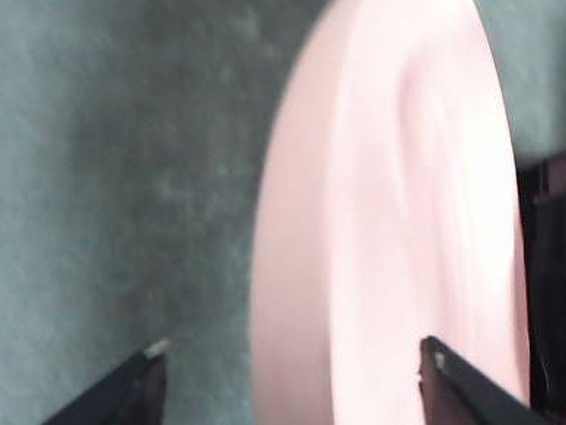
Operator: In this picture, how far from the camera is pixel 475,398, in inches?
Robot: 3.8 inches
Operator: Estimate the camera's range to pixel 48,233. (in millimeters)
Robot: 256 millimeters
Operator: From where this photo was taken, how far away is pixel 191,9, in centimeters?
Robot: 27.6 centimeters
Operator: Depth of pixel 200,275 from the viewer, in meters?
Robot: 0.266 meters
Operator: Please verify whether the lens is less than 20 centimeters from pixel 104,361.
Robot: no
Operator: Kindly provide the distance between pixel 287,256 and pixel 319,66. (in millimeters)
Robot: 49 millimeters
